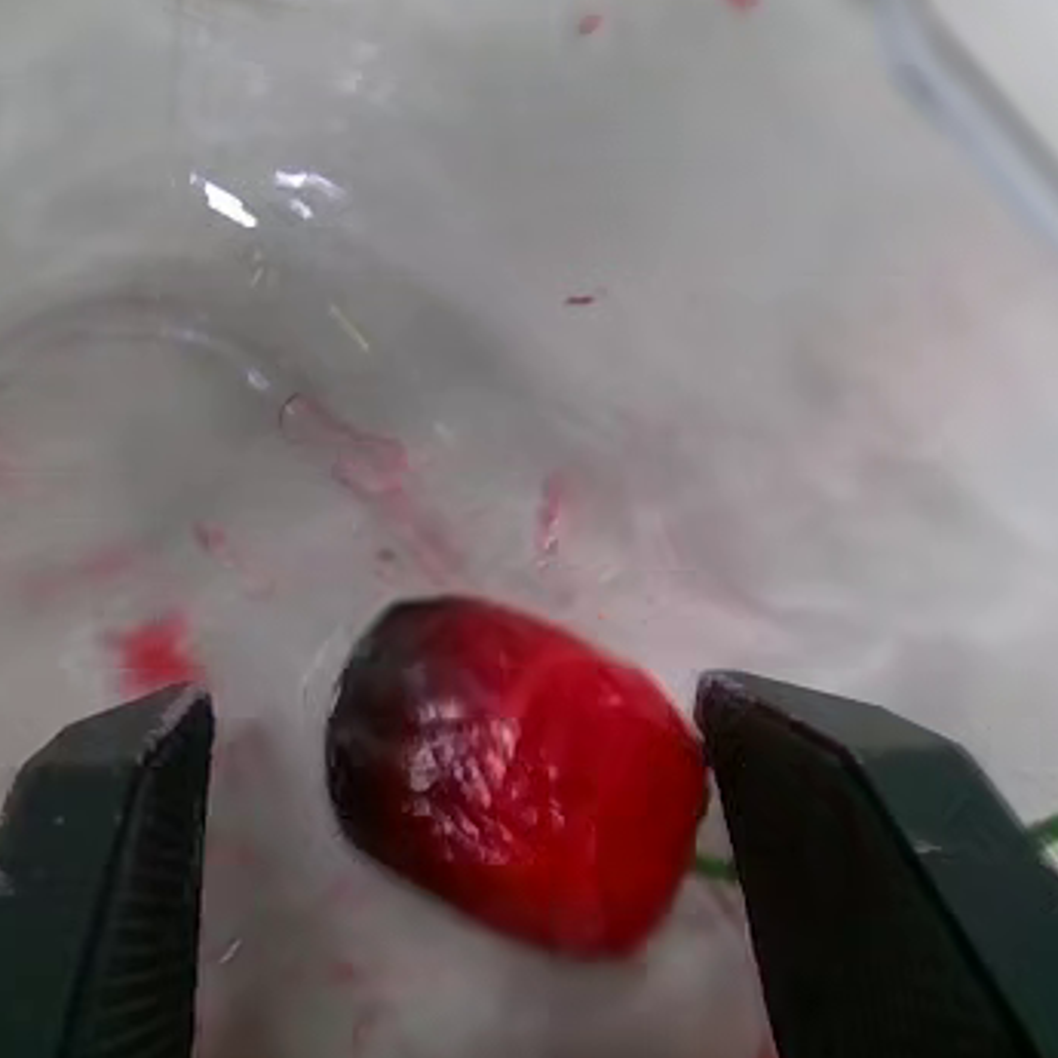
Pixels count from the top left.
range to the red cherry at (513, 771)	9 cm
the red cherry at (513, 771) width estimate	3 cm
